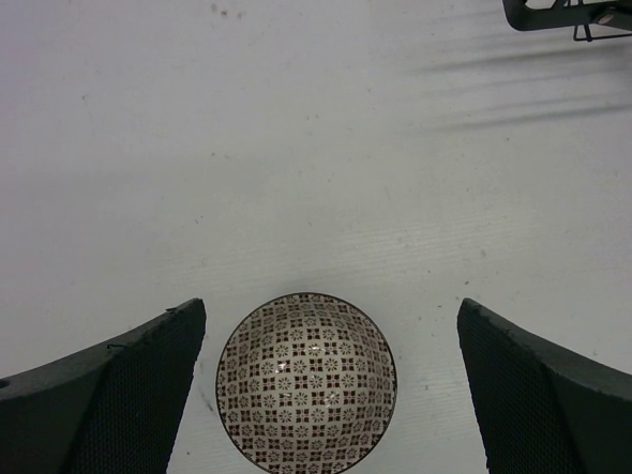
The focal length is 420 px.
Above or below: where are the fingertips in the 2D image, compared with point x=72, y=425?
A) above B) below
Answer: A)
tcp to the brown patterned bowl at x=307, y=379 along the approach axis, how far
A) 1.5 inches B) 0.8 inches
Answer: A)
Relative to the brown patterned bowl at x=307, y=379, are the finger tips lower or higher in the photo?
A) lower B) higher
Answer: B)
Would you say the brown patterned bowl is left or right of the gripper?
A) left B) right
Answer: A)
